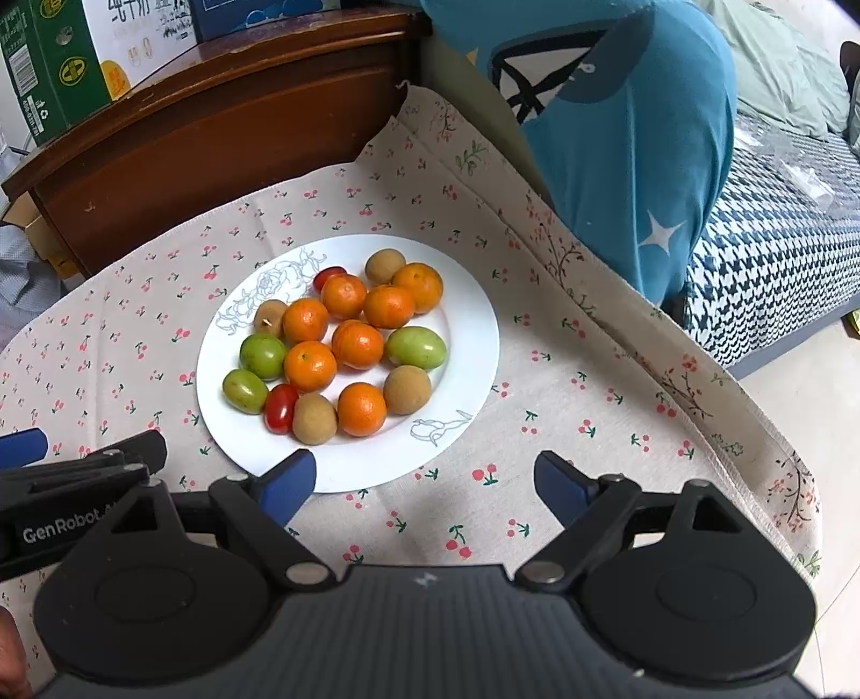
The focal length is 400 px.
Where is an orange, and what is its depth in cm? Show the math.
Pixel: (363, 411)
Opposite edges: (362, 382), (362, 436)
Size in pixels = 436 - 382 = 54 px
Actual size ≈ 2.9 cm
Depth = focal length · actual size / size in pixels = 400 · 2.9 / 54 = 21.5 cm
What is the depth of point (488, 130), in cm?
25.8
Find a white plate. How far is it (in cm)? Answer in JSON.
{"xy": [407, 442], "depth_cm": 21.5}
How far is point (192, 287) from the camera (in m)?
0.30
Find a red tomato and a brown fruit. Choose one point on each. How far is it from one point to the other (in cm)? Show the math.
Red tomato: pixel (282, 399), depth ≈ 22.2 cm
Brown fruit: pixel (407, 389), depth ≈ 21.7 cm
Offset in the image plane ≈ 7.4 cm
Depth offset = 22.2 - 21.7 = 0.5 cm
Distance = √(offset in the image plane² + depth offset²) = √(7.4² + 0.5²) = 7.4 cm
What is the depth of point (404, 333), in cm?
23.5
